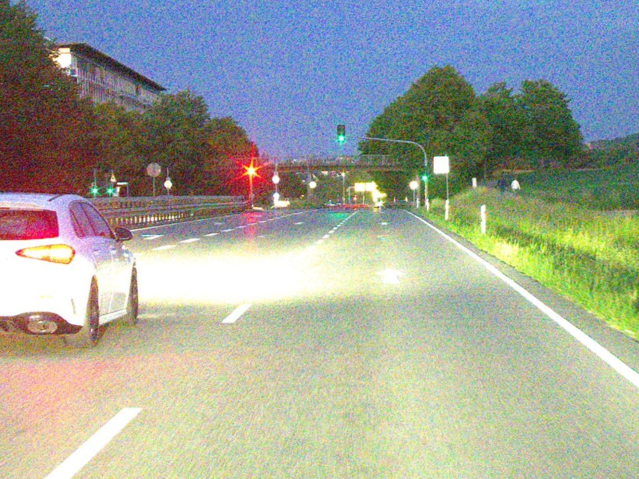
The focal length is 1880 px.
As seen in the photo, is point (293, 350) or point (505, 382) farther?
point (293, 350)

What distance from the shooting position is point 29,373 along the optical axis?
585 inches

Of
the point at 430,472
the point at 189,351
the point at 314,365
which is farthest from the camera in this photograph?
the point at 189,351

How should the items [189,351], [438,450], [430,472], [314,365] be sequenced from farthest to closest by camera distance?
[189,351] → [314,365] → [438,450] → [430,472]

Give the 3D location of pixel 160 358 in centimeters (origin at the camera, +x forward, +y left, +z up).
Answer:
(1604, 135, -100)

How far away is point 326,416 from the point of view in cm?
1217

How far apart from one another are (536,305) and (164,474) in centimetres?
1367

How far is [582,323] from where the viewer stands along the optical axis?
1975 centimetres

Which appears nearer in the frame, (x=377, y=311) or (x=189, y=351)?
(x=189, y=351)

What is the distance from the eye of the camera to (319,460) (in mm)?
10197

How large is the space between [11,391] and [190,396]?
1333 millimetres

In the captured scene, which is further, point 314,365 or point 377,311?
point 377,311

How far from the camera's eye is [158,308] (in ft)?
73.2

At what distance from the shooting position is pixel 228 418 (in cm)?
1200

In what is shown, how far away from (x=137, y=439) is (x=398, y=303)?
12344 mm

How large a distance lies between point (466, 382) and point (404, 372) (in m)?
0.82

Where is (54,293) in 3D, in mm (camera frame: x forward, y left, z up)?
(15502, 2173, -439)

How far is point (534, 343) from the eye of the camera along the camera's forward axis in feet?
57.6

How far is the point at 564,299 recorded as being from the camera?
78.8 ft

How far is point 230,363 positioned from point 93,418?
12.1ft

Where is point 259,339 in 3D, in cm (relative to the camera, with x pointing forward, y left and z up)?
(1801, 57, -95)

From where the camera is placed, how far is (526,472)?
979 cm

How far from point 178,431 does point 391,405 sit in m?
1.88
